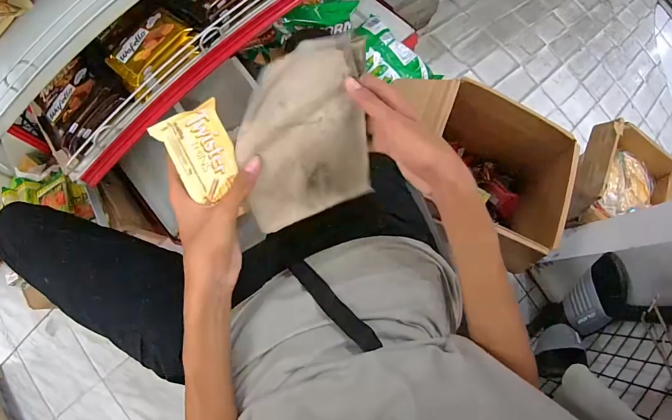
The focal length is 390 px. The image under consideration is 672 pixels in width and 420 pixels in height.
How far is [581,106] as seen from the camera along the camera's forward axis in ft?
4.299

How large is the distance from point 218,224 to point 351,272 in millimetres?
165

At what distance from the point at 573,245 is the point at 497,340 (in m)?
0.698

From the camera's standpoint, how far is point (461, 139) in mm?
953

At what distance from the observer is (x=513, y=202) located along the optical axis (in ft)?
3.089

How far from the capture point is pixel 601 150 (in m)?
0.911

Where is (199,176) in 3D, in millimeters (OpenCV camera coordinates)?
(-143, -37, 395)

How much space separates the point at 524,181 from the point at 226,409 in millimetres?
821

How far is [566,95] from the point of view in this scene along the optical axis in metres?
1.319

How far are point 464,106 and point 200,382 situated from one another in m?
0.794

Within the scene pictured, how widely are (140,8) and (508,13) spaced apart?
1.464 meters

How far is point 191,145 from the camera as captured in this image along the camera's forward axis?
389 millimetres

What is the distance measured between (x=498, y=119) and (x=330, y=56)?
1.920 ft

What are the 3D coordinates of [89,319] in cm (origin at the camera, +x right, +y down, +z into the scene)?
(-35.1, 15.2, 46.1)

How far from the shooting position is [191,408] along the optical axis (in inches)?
15.17

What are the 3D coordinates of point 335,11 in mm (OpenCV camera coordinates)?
(4, -449, 805)

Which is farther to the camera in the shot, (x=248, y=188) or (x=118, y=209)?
(x=118, y=209)

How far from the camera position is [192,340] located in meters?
0.381

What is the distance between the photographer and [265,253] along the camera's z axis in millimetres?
557
